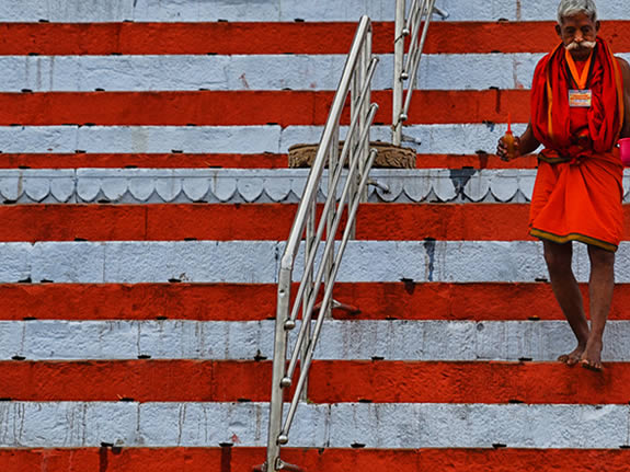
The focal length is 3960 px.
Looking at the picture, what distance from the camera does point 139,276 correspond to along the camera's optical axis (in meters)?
17.1

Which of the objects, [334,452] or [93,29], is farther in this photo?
[93,29]

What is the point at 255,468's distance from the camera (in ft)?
45.6

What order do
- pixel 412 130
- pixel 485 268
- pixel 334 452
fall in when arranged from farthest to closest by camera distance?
pixel 412 130 > pixel 485 268 > pixel 334 452

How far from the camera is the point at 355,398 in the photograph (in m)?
14.9

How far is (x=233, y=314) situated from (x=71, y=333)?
666mm

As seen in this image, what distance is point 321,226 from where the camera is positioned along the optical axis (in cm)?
1510

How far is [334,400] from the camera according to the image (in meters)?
14.9

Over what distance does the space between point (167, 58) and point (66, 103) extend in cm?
82

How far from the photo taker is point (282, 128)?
20.1m

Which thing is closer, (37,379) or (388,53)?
(37,379)

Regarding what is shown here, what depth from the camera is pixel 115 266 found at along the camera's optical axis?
17.1m

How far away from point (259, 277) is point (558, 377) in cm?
250

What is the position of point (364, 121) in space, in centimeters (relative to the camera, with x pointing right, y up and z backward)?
(21, 50, -1726)

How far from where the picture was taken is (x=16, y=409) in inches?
583

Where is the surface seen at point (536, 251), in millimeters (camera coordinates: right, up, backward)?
(931, -65, -16660)

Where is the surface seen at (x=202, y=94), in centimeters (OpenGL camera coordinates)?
(-58, 73, -2034)

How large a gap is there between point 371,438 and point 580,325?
1144 mm

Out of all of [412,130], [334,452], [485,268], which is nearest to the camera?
[334,452]

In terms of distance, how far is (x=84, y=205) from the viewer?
1768cm

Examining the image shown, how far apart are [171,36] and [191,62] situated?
439 mm

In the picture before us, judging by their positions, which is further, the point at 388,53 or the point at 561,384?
the point at 388,53

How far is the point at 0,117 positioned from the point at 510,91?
2643 millimetres
